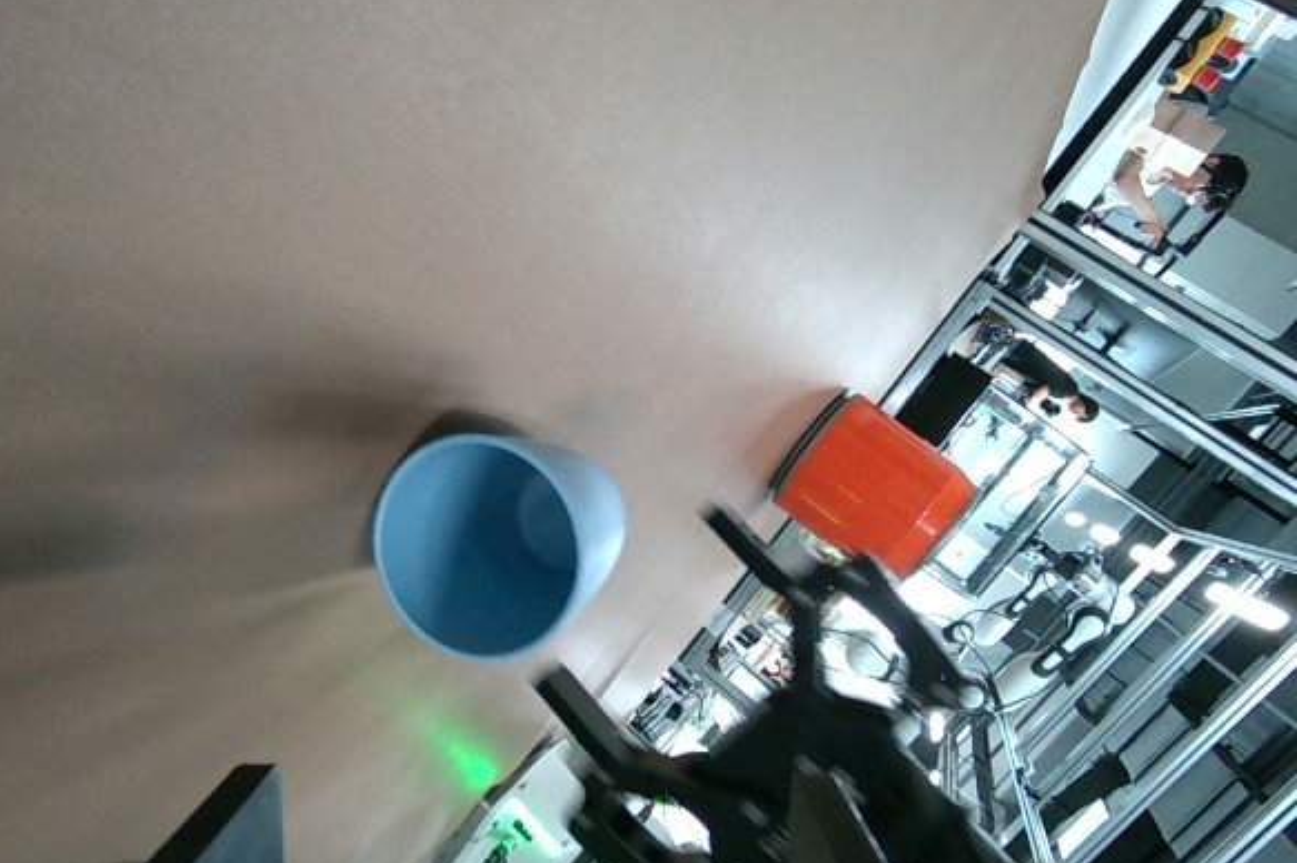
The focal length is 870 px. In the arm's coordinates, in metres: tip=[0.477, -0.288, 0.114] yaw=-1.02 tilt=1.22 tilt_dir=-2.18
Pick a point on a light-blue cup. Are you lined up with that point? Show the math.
Light-blue cup: at (499, 530)
Spot straight below the gripper: (149, 447)
Offset right in the image ≈ 0.080 m
Offset up in the image ≈ -0.171 m
Image right, in the arm's axes = (cos(yaw), sin(yaw)) = (cos(-1.02), sin(-1.02)) = (0.523, -0.852)
Image up, in the arm's axes = (-sin(yaw), cos(yaw)) = (0.852, 0.523)
Move = offset right × image right + offset up × image up = 0.080 × (0.523, -0.852) + (-0.171) × (0.852, 0.523) = (-0.104, -0.158) m
New position = tip + move = (0.477, -0.288) + (-0.104, -0.158) = (0.373, -0.446) m
Distance to move = √((-0.104)² + (-0.158)²) = 0.189 m
Lined up (within 0.02 m)? 0.189 ≥ 0.02, so no
